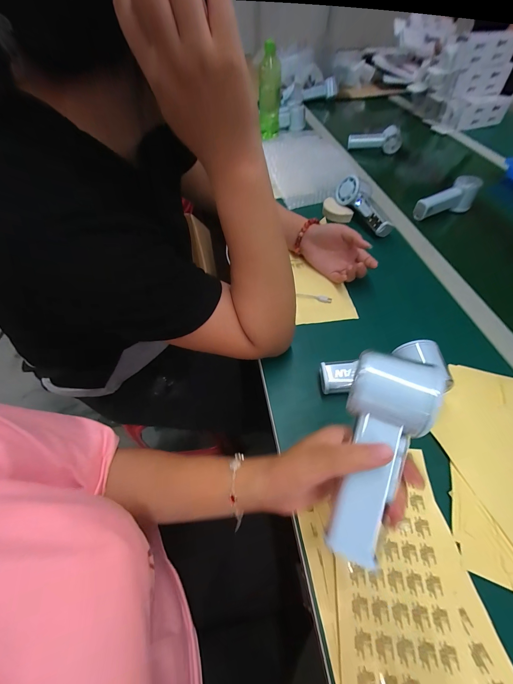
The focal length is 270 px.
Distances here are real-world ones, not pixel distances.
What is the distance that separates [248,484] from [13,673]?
0.159m

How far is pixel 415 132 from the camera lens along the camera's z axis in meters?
1.021

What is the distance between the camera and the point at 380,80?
3.806 ft

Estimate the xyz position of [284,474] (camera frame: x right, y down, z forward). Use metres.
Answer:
(0.023, 0.110, 0.222)

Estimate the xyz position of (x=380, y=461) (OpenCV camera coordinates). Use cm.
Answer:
(8.6, 8.4, 18.7)

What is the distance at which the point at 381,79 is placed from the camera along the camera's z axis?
1.158 metres

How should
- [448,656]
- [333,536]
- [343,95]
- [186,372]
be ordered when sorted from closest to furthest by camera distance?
[333,536] → [448,656] → [186,372] → [343,95]

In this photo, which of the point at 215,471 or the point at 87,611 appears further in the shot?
the point at 215,471

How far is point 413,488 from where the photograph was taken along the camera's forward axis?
0.286 m

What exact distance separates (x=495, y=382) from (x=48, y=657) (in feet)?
1.643

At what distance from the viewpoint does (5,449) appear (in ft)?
0.648

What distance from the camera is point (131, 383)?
1.631 ft

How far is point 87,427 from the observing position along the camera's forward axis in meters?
0.307

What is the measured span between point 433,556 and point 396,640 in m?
0.075

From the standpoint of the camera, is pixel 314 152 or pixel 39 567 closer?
pixel 39 567

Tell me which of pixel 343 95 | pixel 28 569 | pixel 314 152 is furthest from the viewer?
pixel 343 95

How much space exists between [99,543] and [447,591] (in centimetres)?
30.0

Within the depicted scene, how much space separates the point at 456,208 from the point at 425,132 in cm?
64.2

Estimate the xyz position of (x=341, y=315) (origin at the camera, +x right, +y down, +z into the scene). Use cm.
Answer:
(13.9, -4.3, 43.6)

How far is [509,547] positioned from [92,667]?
0.356 m

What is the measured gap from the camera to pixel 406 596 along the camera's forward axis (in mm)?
238

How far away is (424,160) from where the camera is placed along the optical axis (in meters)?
1.035

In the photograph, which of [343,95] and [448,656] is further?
[343,95]
